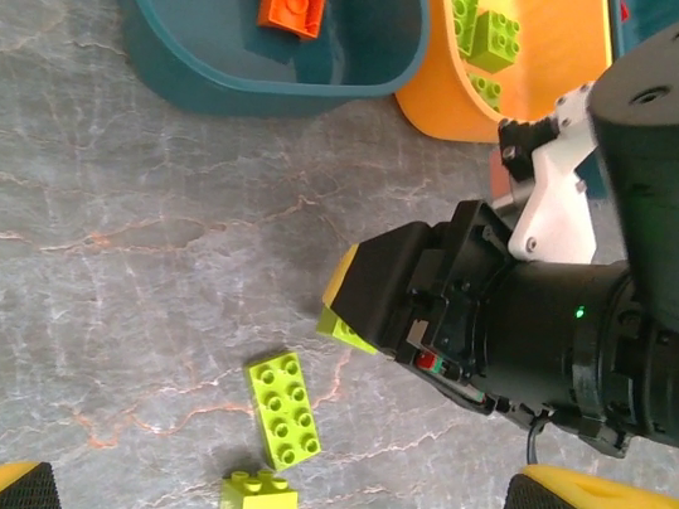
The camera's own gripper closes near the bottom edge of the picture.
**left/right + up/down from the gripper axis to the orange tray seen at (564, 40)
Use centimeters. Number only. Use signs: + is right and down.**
(21.4, -8.9)

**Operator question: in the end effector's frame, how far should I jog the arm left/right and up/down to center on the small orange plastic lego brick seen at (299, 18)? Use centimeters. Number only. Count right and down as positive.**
(0.9, -9.7)

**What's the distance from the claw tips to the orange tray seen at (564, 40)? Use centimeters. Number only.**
42.5

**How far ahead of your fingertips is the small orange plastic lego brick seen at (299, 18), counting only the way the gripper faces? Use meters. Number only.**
0.264

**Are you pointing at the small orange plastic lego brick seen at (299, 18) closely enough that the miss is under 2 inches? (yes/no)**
No.

